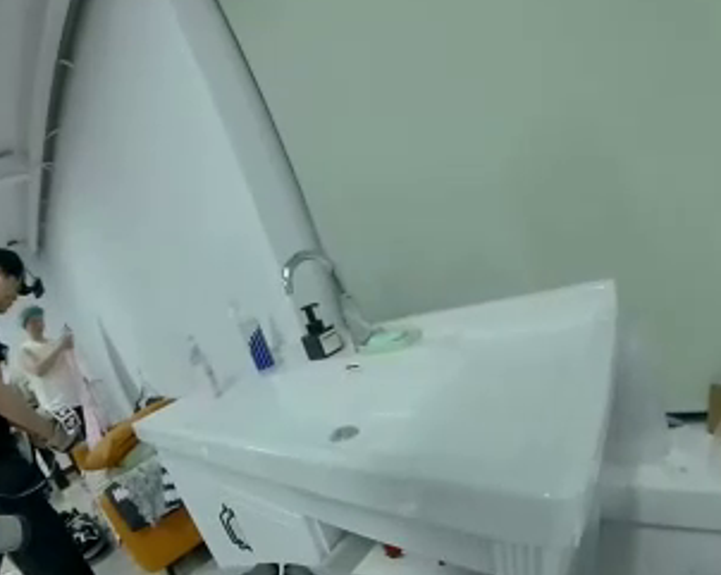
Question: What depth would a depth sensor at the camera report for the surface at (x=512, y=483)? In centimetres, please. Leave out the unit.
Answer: 21.2

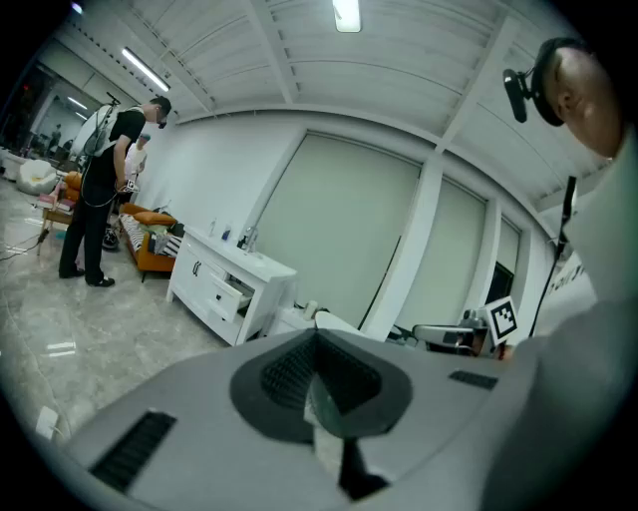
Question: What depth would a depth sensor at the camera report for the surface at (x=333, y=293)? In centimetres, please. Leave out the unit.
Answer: 149.4

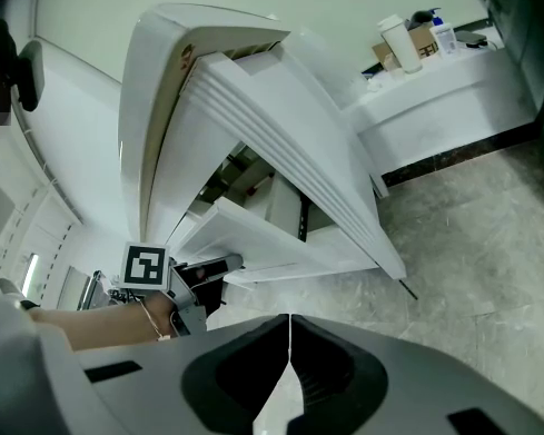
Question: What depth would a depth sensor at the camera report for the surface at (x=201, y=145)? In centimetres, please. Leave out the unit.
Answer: 20.9

